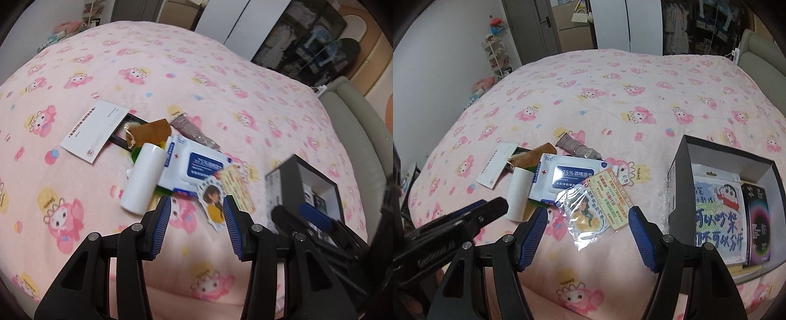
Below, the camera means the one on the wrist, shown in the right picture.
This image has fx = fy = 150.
### farther from camera: the pink patterned bedspread @ <614, 93> than pixel <692, 197>?
yes

### Which is the closer of the two, the white tube @ <520, 194> or the dark open box @ <678, 187>? Reply in plain English.
Looking at the white tube @ <520, 194> and the dark open box @ <678, 187>, the camera sits closer to the dark open box.

### Which is closer: pixel <473, 224>, the orange card @ <611, 202>? Reply in plain English.
Between pixel <473, 224> and the orange card @ <611, 202>, the one more in the foreground is pixel <473, 224>.

